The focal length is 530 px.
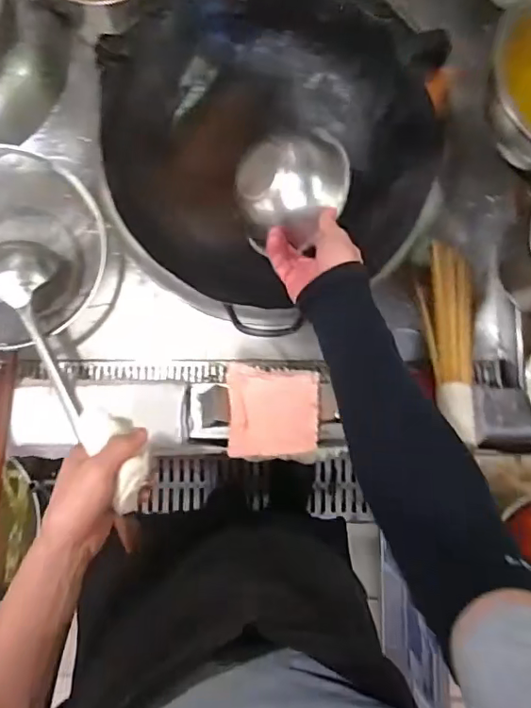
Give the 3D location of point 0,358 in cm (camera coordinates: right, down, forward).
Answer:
(-37.9, 0.6, 75.8)

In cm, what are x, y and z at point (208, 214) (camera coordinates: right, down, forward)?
(-8.5, -21.0, 79.7)

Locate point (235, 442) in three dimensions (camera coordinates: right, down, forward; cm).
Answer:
(-4.1, 12.1, 72.6)

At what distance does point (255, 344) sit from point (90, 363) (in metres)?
0.263

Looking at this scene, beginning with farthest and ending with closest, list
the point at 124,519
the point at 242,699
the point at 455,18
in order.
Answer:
the point at 455,18
the point at 124,519
the point at 242,699

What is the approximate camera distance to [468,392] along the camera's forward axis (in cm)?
70.8

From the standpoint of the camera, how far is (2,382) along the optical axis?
74.3 centimetres

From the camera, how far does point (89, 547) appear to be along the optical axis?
20.18 inches

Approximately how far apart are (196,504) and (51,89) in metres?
0.702

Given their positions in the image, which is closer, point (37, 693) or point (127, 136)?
point (37, 693)

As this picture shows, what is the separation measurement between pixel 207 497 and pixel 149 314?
0.995 ft

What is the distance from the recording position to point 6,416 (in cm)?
71.9

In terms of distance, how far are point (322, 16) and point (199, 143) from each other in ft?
0.822

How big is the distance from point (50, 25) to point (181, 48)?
273mm

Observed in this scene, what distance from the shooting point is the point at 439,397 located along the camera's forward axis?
2.356 feet

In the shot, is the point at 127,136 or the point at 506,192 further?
the point at 506,192

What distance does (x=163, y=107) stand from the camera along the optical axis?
0.725 meters

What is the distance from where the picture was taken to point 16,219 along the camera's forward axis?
32.49 inches

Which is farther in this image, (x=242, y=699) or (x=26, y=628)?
(x=26, y=628)

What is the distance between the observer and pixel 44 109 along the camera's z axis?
2.839ft

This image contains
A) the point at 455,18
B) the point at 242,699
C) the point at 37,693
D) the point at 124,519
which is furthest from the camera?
the point at 455,18

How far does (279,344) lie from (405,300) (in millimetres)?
219

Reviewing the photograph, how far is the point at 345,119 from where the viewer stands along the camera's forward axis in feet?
2.516
